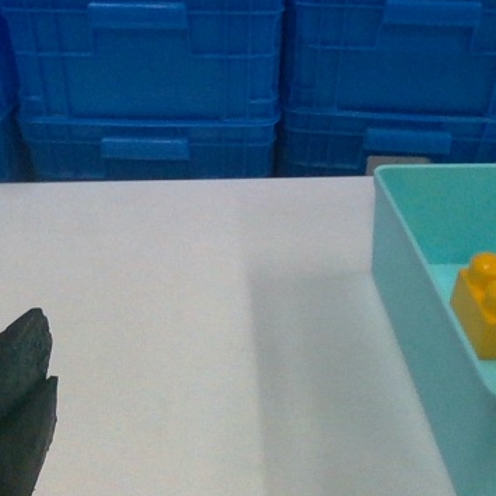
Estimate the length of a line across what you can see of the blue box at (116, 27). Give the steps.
Real size: about 29.0 cm
Endpoints: (10, 27), (280, 27)
Size in pixels = 280 - 10 = 270 px
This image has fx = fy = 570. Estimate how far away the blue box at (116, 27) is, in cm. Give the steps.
Depth = focal length * real size / size in pixels = 570 * 29.0 / 270 = 61.2 cm
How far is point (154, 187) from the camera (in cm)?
62.7
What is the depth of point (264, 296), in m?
0.473
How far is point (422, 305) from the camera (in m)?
0.355
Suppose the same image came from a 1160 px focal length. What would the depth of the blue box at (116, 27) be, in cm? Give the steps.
Depth = focal length * real size / size in pixels = 1160 * 29.0 / 270 = 124.6 cm
